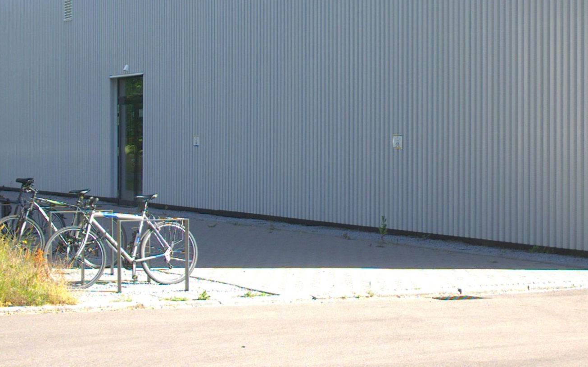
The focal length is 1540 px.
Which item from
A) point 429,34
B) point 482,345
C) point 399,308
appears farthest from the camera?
point 429,34

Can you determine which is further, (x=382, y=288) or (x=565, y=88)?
(x=565, y=88)

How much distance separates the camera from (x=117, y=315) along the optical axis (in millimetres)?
13903

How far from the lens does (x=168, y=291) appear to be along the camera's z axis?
1628cm

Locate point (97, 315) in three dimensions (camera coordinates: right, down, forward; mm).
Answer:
(-1772, 1185, 13944)

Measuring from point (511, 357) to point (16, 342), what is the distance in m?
3.68

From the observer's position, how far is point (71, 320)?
44.3ft

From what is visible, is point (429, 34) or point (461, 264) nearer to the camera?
point (461, 264)

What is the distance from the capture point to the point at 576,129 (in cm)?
1975

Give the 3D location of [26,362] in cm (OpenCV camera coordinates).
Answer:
(-180, 119, 1040)

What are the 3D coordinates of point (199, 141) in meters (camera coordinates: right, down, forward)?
(-1.95, -0.86, 31.84)

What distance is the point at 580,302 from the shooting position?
15408 mm

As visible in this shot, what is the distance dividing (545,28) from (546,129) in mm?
1331

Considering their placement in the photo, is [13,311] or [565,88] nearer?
[13,311]

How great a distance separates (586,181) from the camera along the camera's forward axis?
19526 millimetres

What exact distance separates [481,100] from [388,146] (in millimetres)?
2859

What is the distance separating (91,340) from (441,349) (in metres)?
2.67

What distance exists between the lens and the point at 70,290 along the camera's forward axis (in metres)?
14.5

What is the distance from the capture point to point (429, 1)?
2311 cm

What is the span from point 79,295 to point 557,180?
306 inches

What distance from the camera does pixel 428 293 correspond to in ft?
52.2

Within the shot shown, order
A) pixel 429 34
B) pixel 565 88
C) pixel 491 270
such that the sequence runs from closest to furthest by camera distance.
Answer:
pixel 491 270 < pixel 565 88 < pixel 429 34

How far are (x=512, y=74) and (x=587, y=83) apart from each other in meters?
1.79
